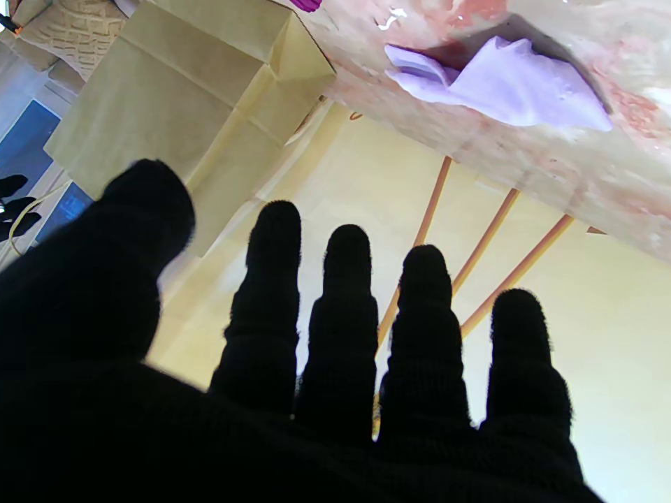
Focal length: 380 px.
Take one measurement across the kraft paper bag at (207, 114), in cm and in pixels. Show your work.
Real size ≈ 23.4 cm
Edges: (109, 48), (278, 161)
Size in the image = sqrt((278 - 109)^2 + (161 - 48)^2) = 203 px
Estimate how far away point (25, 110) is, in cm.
79.6
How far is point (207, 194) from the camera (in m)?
0.42
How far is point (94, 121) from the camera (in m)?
0.43
